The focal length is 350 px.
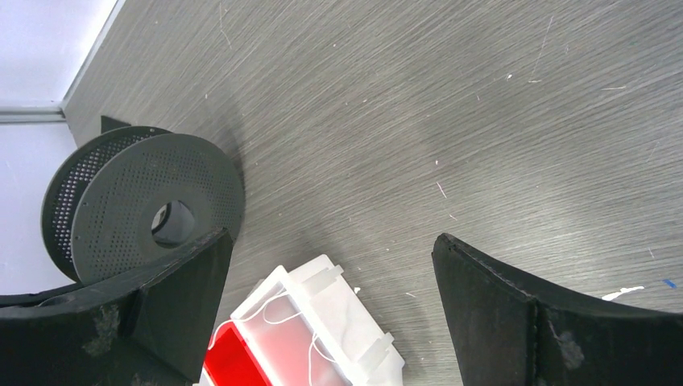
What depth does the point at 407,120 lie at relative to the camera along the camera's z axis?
315 mm

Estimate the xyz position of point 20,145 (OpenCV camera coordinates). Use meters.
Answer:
(-0.691, -0.114, 0.751)

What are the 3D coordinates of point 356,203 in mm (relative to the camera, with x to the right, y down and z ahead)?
(20, 7, 367)

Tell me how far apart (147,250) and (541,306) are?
0.369 m

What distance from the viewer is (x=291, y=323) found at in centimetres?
43.4

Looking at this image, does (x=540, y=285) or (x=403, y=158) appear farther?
(x=403, y=158)

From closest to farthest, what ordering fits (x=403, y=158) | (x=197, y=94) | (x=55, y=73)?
(x=403, y=158) < (x=197, y=94) < (x=55, y=73)

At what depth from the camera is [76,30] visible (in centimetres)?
59.7

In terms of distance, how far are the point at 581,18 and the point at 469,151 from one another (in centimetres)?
11.4

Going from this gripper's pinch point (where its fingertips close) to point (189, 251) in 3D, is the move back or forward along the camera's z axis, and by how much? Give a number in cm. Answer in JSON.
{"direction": "back", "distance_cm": 3.3}

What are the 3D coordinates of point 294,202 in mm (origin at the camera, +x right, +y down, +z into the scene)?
(-51, 6, 417)

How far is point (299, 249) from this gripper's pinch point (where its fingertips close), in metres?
0.287

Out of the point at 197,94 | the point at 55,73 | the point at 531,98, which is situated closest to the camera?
the point at 531,98

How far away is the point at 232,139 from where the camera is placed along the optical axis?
457mm

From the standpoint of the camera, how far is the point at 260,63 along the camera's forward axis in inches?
15.79

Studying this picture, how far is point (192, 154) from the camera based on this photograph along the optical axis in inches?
14.59

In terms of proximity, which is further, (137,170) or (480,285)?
(137,170)

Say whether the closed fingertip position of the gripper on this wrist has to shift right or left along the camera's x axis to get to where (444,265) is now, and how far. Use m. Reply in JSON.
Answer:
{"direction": "right", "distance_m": 0.045}

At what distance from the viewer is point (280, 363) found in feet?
1.297

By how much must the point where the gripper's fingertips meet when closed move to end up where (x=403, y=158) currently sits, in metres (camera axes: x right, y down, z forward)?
(0.065, -0.054, 0.176)

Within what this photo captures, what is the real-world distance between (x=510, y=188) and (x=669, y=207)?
9.6 centimetres

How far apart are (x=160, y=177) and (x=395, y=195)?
23.4cm

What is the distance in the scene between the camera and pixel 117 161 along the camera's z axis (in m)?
0.312

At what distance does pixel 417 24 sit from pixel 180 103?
364mm

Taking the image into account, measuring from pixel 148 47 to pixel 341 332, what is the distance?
49.8 centimetres

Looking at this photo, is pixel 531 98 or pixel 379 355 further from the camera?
pixel 379 355

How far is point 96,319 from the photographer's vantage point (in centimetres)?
6.7
